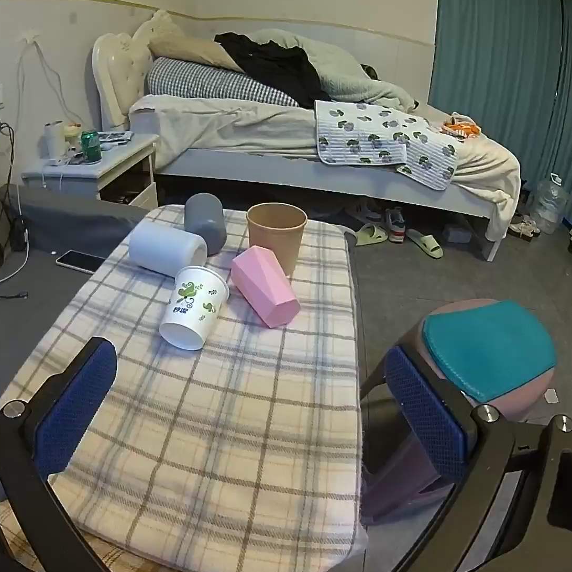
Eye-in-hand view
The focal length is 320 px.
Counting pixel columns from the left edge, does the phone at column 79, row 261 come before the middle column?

yes

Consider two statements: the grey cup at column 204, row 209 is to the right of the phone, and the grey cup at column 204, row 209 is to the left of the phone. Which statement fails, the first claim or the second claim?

the second claim

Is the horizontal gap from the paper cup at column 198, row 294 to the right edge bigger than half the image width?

yes

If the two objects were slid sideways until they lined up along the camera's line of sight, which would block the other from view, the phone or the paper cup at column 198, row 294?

the paper cup

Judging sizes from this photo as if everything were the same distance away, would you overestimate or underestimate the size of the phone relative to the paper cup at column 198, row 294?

underestimate

